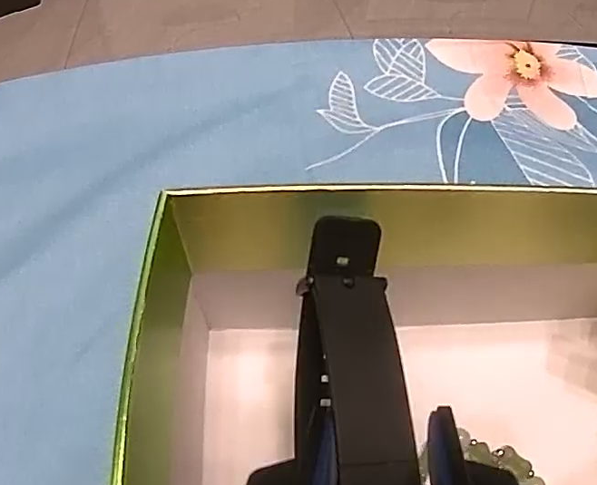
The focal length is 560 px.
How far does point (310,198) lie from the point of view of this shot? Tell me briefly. Looking through the camera, point (310,198) is about 142mm away.
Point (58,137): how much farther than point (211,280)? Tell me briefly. Point (58,137) is more remote from the camera than point (211,280) by 96mm.
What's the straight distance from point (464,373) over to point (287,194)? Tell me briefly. The distance separating point (464,373) and point (287,194) is roughly 92mm.
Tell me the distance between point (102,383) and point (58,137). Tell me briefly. The Euclidean distance from point (102,383) to point (58,137) measures 141mm.
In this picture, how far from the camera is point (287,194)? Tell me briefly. The estimated depth of point (287,194) from the camera is 141mm.
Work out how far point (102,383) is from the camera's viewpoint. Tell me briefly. The range from the camera to point (102,383) is 186mm.
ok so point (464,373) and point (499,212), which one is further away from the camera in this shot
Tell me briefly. Looking at point (464,373) and point (499,212), the one further back is point (464,373).
